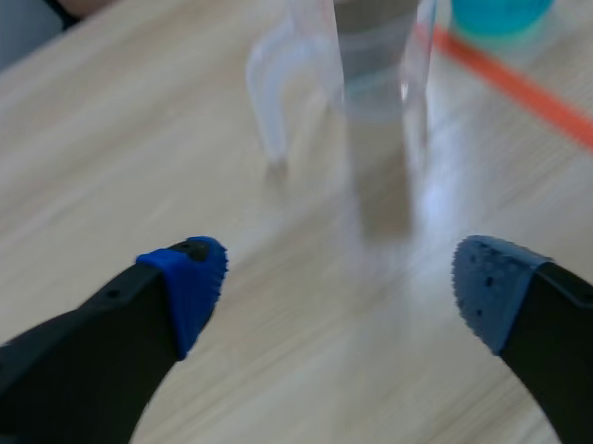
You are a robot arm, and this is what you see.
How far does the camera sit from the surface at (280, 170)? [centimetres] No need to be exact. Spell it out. Thirty centimetres
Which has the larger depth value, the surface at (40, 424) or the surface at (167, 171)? The surface at (167, 171)
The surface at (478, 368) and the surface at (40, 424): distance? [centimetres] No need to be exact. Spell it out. Twenty centimetres
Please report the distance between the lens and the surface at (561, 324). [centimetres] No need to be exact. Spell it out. Eight centimetres
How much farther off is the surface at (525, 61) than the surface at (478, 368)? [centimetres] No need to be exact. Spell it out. Eight centimetres
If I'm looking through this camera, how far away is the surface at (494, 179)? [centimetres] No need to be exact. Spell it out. Twenty-five centimetres
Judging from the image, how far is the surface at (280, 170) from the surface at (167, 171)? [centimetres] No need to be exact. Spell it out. Ten centimetres
